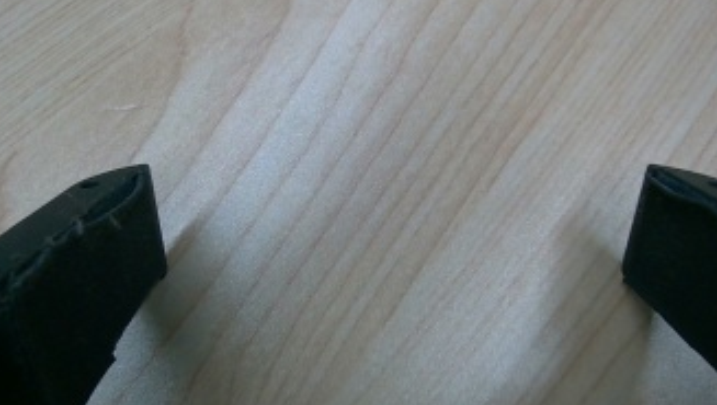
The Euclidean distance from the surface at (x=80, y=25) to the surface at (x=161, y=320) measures 0.08m.
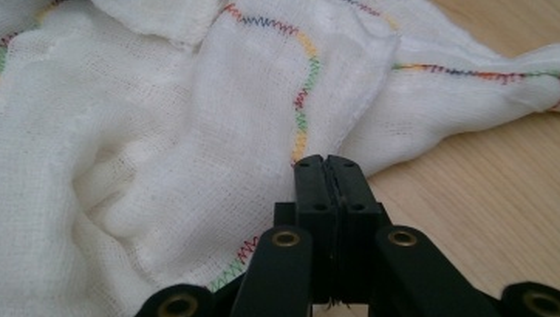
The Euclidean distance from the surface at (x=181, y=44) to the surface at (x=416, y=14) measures 0.12m.
